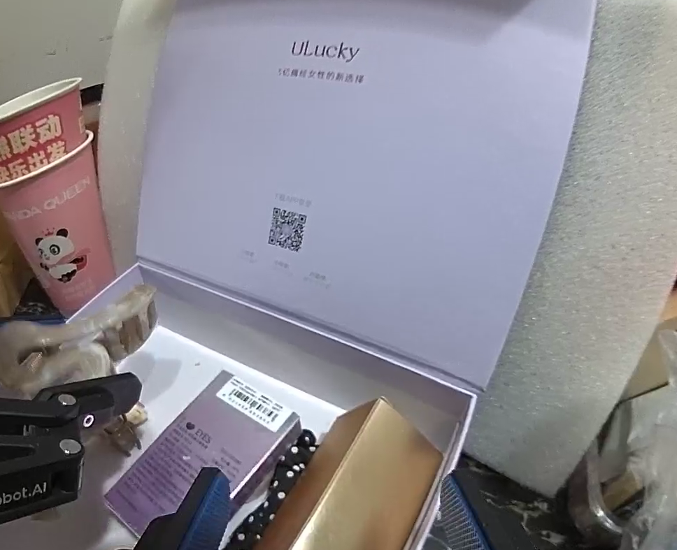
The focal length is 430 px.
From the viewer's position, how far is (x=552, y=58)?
145 millimetres

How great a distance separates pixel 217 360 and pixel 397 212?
0.155 metres

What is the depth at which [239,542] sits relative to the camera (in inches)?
6.15

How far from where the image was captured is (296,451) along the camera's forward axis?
191 millimetres

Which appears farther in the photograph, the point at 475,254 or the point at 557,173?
the point at 475,254

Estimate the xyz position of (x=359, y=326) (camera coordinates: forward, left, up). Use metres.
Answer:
(0.204, -0.010, -0.024)

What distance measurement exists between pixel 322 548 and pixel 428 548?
7.6cm

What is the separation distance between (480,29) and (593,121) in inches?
2.32

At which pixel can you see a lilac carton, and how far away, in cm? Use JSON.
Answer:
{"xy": [204, 443], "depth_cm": 17.8}

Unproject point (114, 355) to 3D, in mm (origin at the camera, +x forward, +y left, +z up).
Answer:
(190, 111, -36)

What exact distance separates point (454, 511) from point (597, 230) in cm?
12.1

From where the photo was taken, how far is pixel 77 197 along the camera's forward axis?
0.835 feet

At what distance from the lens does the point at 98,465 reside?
0.662 ft

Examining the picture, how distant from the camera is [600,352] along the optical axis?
15.6cm

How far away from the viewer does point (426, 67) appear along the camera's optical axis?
16.8 centimetres

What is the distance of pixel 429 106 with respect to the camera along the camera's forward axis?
170 millimetres

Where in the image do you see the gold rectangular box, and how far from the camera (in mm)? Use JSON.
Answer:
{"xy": [344, 514], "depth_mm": 145}

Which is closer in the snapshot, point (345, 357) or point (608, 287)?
point (608, 287)

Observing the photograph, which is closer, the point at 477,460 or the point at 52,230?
the point at 477,460
